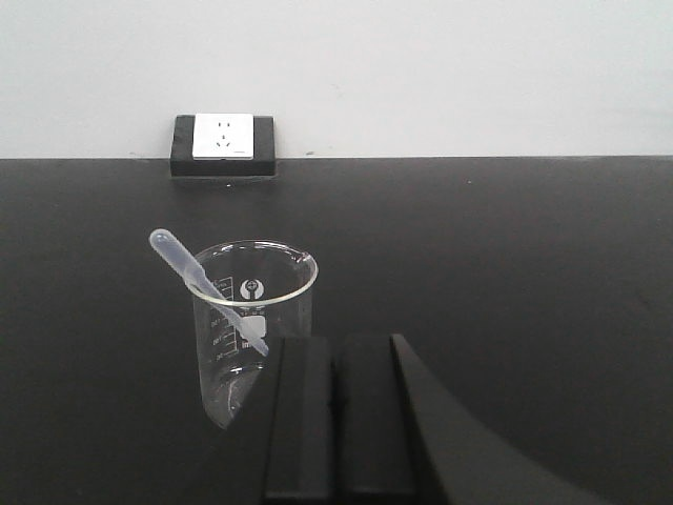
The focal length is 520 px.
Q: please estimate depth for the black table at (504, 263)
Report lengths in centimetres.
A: 52.9 centimetres
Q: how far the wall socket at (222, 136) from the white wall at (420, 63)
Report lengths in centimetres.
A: 32.3 centimetres
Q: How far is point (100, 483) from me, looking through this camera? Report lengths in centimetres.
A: 27.7 centimetres
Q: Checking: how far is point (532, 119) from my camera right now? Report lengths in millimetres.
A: 864 millimetres
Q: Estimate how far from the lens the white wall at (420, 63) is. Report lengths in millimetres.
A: 806 millimetres
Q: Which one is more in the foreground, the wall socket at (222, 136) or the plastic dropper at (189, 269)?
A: the plastic dropper
